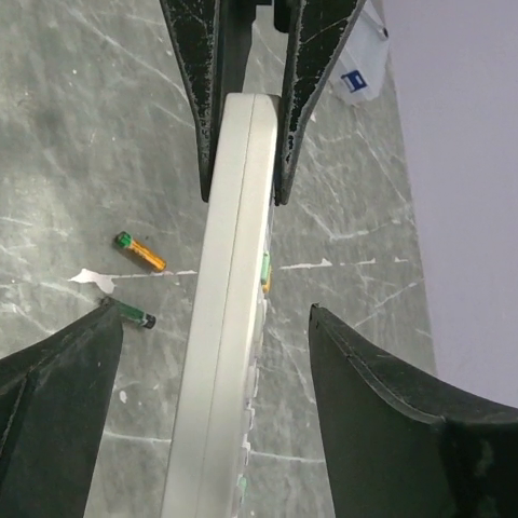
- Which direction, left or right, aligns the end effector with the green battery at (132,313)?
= left
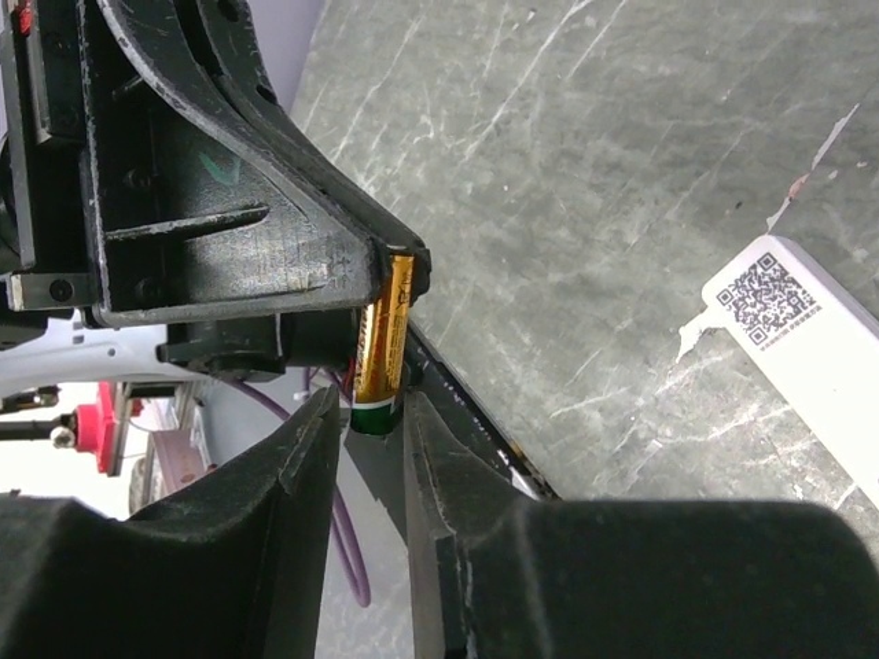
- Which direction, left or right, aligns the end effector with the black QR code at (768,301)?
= right
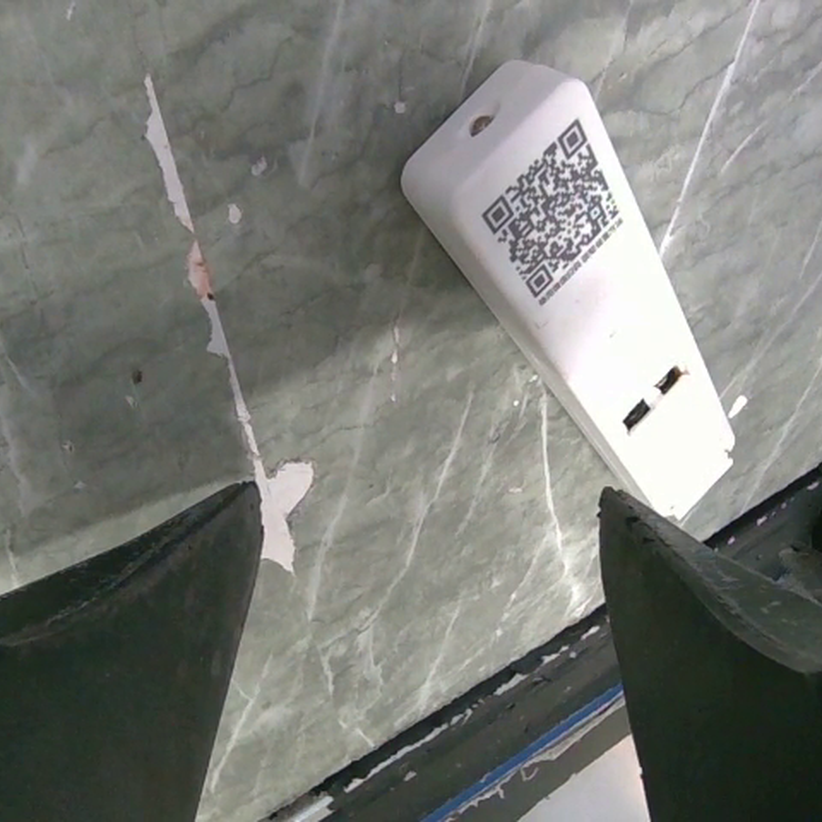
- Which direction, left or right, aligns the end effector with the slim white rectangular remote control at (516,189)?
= right
